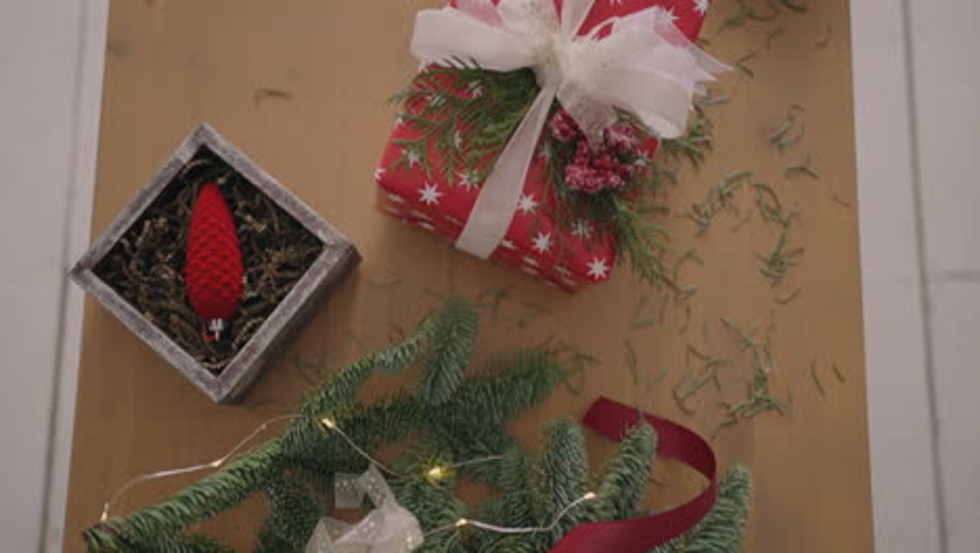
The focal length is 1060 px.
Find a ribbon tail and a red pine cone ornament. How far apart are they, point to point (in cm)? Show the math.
Ribbon tail: pixel (505, 183), depth ≈ 64.8 cm
Red pine cone ornament: pixel (212, 262), depth ≈ 64.5 cm
Gap in the image plane ≈ 18.5 cm
Depth gap = 64.8 - 64.5 = 0.3 cm
Distance = sqrt(gap in the image plane^2 + depth gap^2) = sqrt(18.5^2 + 0.3^2) = 18.5 cm
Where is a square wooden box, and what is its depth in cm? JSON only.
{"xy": [279, 315], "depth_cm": 65.2}
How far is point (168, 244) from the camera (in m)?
0.670
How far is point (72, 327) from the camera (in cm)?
77.2
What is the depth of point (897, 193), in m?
0.785
